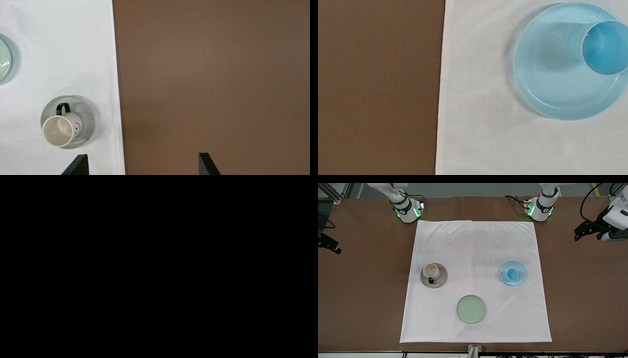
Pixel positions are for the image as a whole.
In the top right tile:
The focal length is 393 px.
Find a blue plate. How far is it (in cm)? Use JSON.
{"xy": [546, 83], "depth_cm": 62.1}
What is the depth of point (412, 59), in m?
0.624
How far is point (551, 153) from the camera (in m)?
0.642
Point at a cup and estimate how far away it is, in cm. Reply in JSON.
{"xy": [608, 46], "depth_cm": 56.3}
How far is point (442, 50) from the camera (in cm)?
62.0
